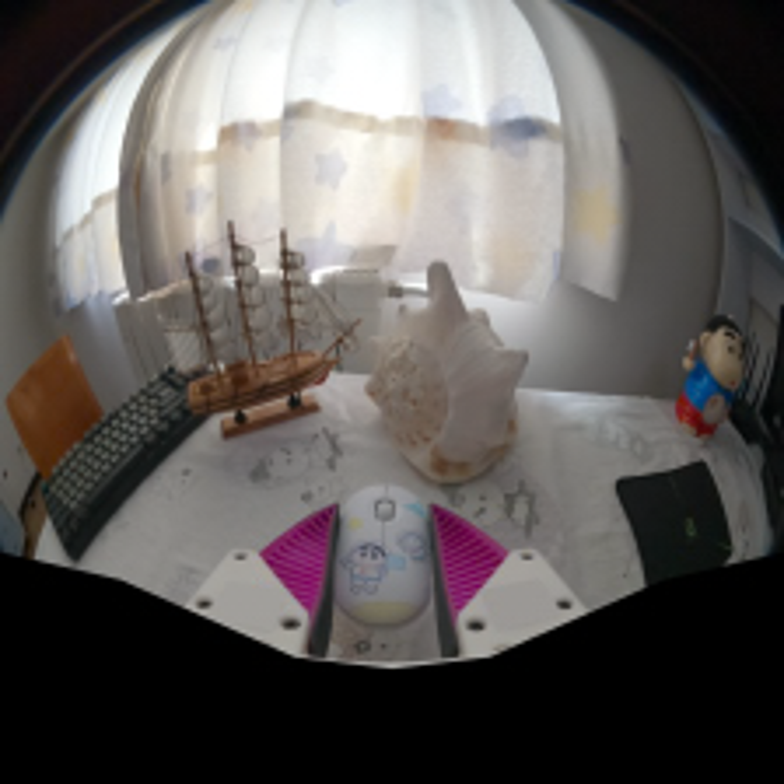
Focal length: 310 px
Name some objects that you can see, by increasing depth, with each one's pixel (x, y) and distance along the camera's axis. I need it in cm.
large white seashell: [442, 383], 28.2 cm
wooden model sailing ship: [260, 393], 32.3 cm
white radiator: [159, 330], 63.9 cm

